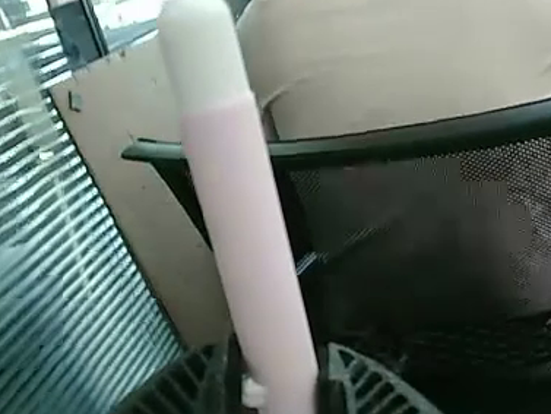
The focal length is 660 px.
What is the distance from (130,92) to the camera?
1.09m

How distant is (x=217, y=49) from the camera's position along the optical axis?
4.37 inches

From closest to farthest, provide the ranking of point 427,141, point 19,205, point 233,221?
point 233,221 → point 427,141 → point 19,205

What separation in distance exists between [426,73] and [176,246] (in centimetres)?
56.6

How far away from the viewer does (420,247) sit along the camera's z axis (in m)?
0.71

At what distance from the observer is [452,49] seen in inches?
28.91

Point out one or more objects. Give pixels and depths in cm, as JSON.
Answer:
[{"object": "pink pen", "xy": [241, 192], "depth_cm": 11.6}]

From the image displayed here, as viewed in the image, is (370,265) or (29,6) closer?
(370,265)

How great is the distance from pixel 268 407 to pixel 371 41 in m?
0.66

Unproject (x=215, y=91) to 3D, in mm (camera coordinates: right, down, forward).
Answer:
(-10, -19, 112)

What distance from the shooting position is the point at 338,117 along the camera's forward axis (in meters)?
0.77

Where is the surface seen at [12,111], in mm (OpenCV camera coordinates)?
(-407, -146, 1048)

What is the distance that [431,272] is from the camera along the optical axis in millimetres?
723

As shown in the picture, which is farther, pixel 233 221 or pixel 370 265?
pixel 370 265

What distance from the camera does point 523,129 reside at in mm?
547

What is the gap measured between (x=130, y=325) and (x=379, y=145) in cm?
75.4

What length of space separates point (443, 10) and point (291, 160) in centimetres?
25.1

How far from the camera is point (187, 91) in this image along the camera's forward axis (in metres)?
0.11
